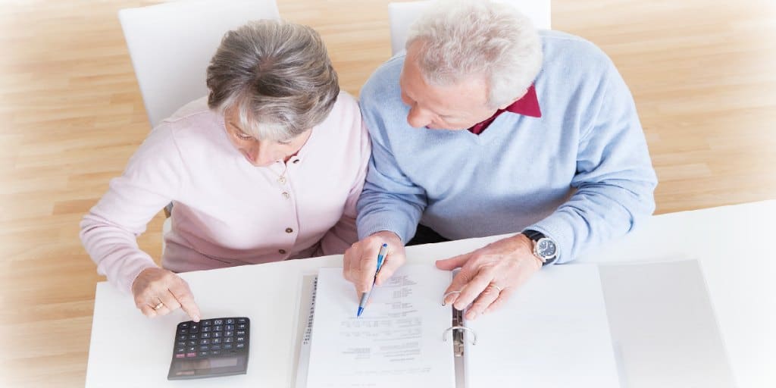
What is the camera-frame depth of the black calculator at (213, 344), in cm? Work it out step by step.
Edges: (172, 348), (249, 348)
Real size parallel to the image plane ≈ 15.0 cm
Size in pixels = 249 − 172 = 77 px
Focal length ≈ 720 px
Distance = focal length × real size / size in pixels = 720 × 15.0 / 77 = 140.3 cm
